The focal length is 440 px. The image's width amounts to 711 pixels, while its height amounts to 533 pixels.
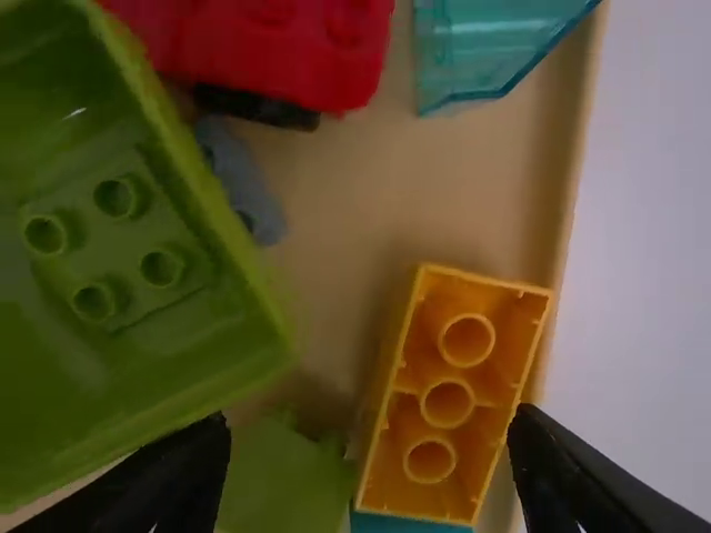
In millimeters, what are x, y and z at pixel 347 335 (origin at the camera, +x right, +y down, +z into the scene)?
(-5, 19, 124)

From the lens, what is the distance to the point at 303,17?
0.078 m

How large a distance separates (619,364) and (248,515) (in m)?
0.115

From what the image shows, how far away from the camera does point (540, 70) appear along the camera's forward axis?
4.30 inches

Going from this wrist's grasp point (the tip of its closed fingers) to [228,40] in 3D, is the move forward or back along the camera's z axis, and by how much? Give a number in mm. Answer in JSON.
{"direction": "back", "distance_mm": 19}

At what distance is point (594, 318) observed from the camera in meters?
0.129

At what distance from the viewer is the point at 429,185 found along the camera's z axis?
4.51 inches

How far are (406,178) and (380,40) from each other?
0.122ft

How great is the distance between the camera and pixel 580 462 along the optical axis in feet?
0.218

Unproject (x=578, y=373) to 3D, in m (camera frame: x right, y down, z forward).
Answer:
(0.066, 0.032, 0.134)

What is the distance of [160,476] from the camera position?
6.5 centimetres

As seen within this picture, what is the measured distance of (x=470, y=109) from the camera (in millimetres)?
110

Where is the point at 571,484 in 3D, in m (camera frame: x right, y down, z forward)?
(0.033, 0.034, 0.068)

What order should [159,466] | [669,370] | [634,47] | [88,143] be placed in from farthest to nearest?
[669,370]
[634,47]
[88,143]
[159,466]

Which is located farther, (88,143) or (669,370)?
(669,370)

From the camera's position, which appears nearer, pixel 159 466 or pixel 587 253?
pixel 159 466

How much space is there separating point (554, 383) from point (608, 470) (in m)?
0.074

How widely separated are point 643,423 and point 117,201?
0.538 feet

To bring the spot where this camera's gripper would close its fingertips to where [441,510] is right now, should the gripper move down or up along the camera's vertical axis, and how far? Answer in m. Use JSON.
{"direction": "down", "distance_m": 0.026}

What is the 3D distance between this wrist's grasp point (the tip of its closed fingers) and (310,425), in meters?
0.041

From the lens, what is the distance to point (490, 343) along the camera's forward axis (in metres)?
0.098

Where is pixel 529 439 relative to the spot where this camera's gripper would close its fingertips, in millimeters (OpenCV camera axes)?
(32, -1, -10)

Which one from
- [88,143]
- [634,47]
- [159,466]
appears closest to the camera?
[159,466]

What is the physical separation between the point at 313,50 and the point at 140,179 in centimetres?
4.3

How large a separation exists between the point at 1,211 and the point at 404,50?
0.095 m

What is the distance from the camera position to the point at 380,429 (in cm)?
10.5
